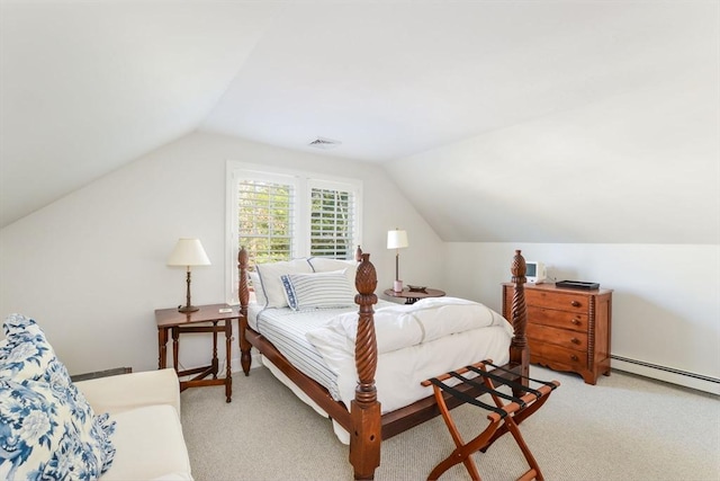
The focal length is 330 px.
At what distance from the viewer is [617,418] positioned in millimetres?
2496

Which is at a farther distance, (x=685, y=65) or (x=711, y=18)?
(x=685, y=65)

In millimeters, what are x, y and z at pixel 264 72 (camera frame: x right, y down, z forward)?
(-594, -1048, 2082)

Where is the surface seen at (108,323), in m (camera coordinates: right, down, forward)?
(-2.08, 0.69, 2.76)

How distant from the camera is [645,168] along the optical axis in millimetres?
2641

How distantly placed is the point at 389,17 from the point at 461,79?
0.77 m

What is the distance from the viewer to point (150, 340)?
9.61 ft

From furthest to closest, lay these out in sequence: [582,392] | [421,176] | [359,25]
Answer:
[421,176]
[582,392]
[359,25]

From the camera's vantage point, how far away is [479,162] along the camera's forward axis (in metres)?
3.50

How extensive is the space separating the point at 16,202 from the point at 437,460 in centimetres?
298

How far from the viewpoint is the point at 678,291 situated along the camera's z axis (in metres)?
3.09

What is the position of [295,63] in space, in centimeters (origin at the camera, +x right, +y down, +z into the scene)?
(-38, -104, 197)

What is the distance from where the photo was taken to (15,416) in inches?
35.8

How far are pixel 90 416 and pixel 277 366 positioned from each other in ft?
4.32

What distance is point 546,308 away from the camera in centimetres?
347

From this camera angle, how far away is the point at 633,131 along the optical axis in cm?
242

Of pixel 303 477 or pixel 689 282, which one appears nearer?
pixel 303 477

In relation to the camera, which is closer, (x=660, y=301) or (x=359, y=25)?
(x=359, y=25)

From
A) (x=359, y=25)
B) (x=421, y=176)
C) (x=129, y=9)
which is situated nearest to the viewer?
(x=129, y=9)

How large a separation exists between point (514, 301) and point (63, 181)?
3246 mm

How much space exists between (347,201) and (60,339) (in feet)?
9.86

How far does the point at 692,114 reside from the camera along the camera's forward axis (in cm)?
215

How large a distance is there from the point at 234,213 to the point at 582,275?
3.86m
